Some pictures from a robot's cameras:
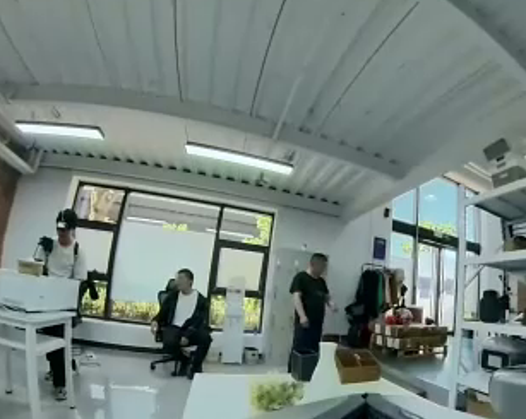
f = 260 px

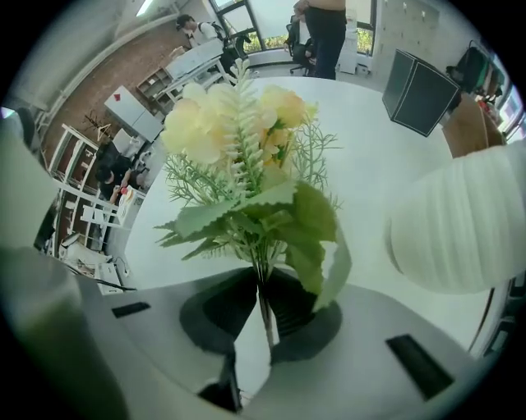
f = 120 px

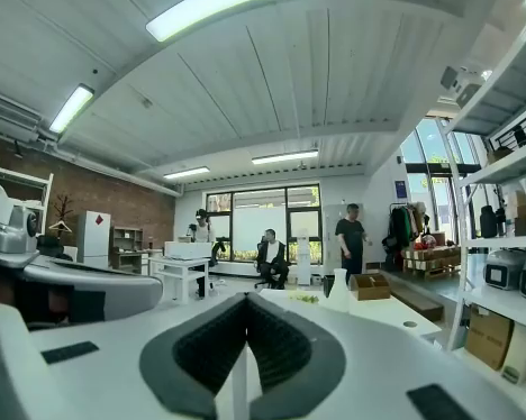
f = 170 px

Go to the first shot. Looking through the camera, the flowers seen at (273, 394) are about 0.6 m away.
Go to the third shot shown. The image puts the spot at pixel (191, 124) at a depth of 2.4 m.
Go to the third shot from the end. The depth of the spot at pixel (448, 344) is 3.3 m.
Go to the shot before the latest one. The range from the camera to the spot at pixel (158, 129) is 2.1 m.
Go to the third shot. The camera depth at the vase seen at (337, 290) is 0.7 m.
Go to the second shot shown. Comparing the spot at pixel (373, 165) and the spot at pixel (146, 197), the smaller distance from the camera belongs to the spot at pixel (373, 165).
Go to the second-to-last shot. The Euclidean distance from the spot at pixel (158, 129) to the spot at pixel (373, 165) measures 3.7 m.
